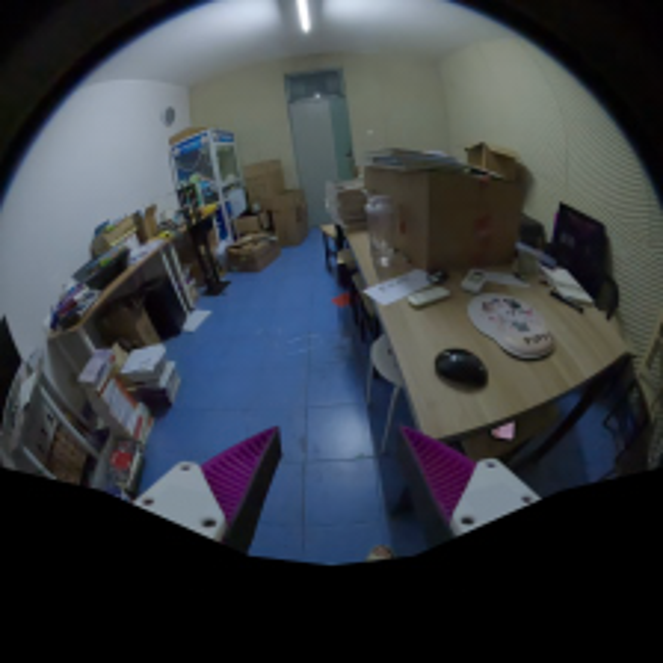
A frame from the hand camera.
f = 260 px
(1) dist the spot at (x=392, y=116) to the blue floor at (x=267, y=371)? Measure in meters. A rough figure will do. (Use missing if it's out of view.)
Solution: 3.8 m.
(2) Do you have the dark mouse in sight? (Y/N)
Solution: Y.
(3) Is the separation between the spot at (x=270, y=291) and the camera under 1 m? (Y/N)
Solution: N.
